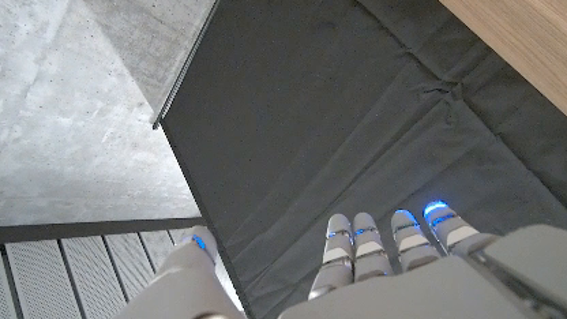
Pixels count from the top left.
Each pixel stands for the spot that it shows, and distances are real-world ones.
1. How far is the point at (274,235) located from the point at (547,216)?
Somewhere around 610 mm.
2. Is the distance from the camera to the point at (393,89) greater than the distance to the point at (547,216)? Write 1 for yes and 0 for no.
1
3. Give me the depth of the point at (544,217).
Roughly 513 mm from the viewpoint.
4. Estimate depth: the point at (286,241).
Depth: 831 mm.
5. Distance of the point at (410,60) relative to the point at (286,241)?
I'd say 509 mm.
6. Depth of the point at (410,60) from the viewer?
That's 661 mm.
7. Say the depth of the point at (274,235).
Close to 859 mm.
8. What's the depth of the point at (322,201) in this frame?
777 mm.
